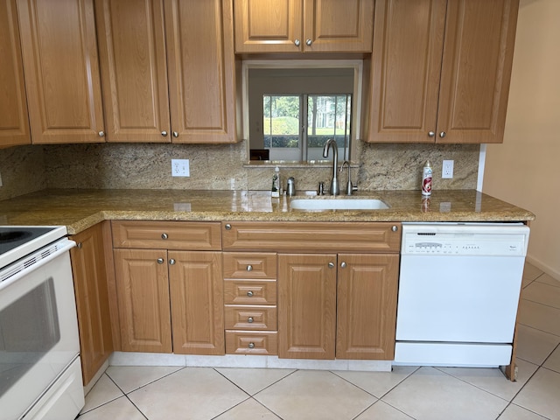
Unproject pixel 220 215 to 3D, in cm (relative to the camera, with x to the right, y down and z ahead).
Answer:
(-30, 3, 200)

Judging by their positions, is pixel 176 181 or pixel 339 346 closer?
pixel 339 346

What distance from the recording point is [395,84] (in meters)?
2.18

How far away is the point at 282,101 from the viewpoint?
5.79m

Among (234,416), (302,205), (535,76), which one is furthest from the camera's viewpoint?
(535,76)

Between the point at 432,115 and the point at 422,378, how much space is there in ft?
4.80

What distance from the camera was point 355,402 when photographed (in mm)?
1973

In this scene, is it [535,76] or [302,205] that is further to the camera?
[535,76]

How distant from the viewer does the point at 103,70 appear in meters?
2.21

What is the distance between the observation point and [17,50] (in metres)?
2.01

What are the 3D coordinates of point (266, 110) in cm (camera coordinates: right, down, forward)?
(-20, -148, 581)

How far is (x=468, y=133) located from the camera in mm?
2217

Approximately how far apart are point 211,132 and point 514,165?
3268mm

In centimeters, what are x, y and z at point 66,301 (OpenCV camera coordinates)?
(-95, 41, 174)

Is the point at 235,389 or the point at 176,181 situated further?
the point at 176,181

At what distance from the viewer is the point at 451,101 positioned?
2178 millimetres

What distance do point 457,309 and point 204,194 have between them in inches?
63.2

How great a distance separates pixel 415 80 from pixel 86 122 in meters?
1.87

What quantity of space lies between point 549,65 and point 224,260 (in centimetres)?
336

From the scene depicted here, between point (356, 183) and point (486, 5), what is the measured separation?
47.2 inches

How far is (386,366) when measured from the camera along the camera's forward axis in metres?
2.22

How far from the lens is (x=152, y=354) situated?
227 cm

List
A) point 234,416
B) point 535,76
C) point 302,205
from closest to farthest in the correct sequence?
point 234,416 → point 302,205 → point 535,76
